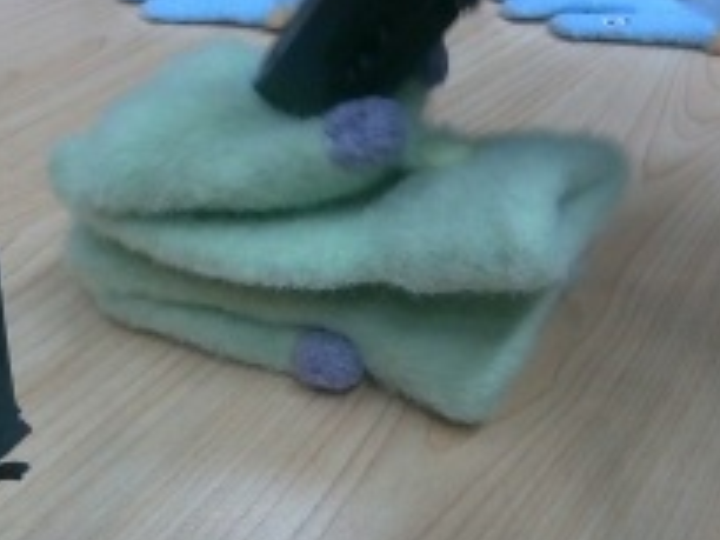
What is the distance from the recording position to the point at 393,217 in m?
0.150

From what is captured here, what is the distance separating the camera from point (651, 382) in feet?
0.579

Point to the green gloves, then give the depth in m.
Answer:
[340, 241], 0.150 m

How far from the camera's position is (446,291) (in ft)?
0.496

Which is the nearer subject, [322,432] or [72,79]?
[322,432]

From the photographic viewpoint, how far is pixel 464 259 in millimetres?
145

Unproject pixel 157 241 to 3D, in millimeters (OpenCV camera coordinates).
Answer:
(-43, -6, 161)

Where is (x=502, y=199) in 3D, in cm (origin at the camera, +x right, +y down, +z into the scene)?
(2.7, -1.3, 14.7)

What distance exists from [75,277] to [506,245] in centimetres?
11.6

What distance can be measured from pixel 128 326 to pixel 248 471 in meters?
0.053

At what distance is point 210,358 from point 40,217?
0.260ft

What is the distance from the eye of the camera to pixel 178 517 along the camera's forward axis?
0.145 meters

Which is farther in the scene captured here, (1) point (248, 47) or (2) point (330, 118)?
(1) point (248, 47)

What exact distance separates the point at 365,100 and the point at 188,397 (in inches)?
2.94

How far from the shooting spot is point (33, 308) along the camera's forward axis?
0.187 meters

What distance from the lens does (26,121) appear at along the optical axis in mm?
261

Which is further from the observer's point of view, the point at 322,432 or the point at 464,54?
the point at 464,54

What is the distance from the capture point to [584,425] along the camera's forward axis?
0.547 feet
